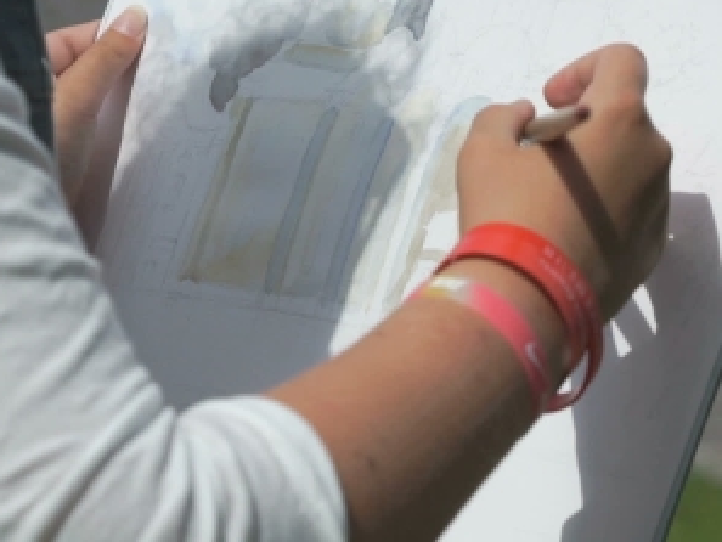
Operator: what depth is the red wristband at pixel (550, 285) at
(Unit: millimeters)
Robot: 1022
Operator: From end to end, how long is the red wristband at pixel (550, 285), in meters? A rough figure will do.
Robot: 0.06
